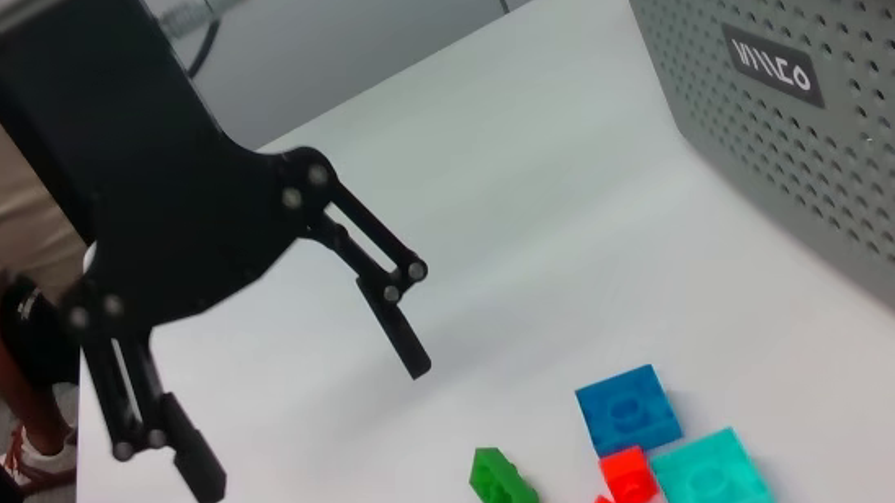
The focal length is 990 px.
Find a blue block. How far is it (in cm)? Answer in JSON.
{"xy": [627, 413], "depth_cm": 37.3}
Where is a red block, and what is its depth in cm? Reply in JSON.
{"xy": [627, 476], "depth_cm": 34.6}
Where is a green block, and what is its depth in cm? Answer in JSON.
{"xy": [494, 479], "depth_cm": 37.4}
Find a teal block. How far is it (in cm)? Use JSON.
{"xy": [707, 479], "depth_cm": 33.7}
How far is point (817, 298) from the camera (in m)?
0.393
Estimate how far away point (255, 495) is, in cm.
44.0
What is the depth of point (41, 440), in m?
1.682
